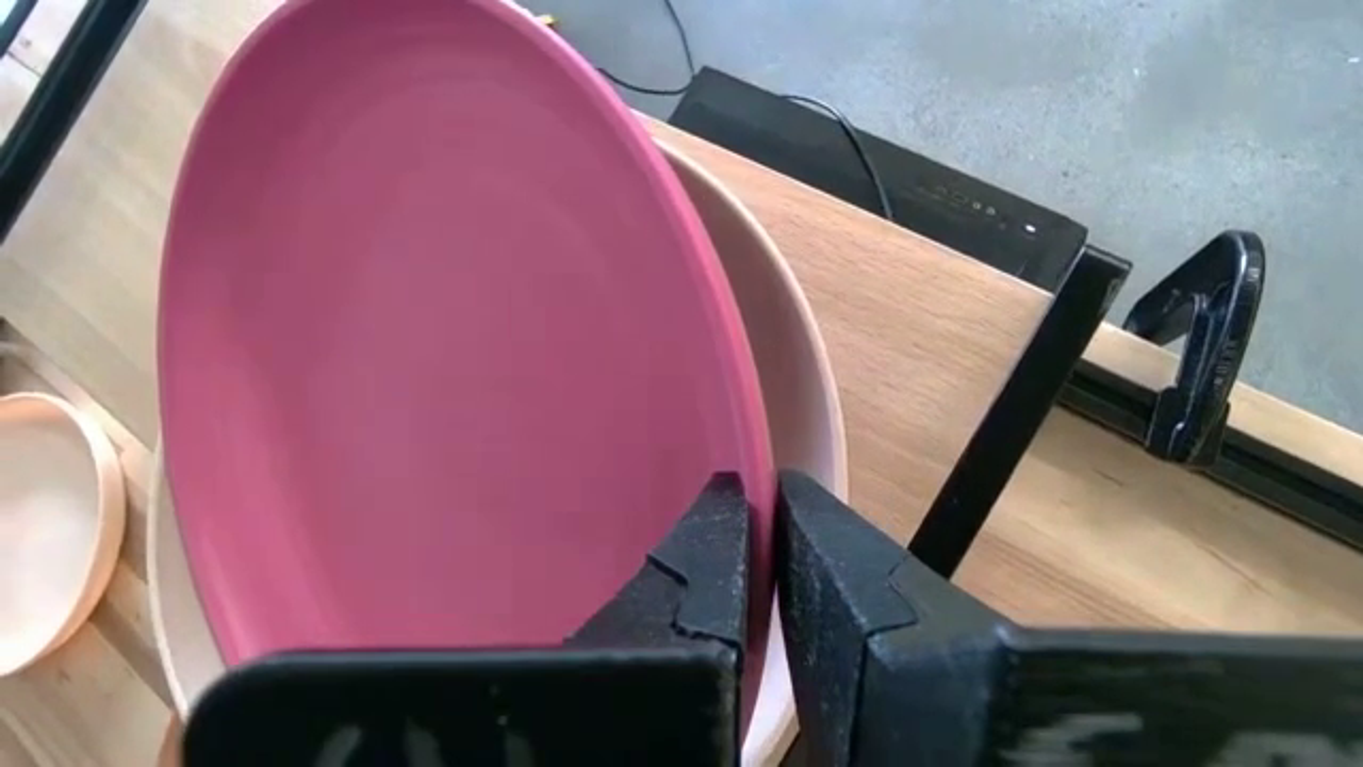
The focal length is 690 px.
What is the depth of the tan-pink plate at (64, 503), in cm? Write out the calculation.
Real span ≈ 15.9 cm
Opposite edges: (62, 401), (62, 642)
Apparent span = 642 - 401 = 241 px
Distance from the camera = focal length * real span / apparent span = 690 * 15.9 / 241 = 45.5 cm
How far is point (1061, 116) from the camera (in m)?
1.150
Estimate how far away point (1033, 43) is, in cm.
118.5
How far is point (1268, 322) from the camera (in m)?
1.012
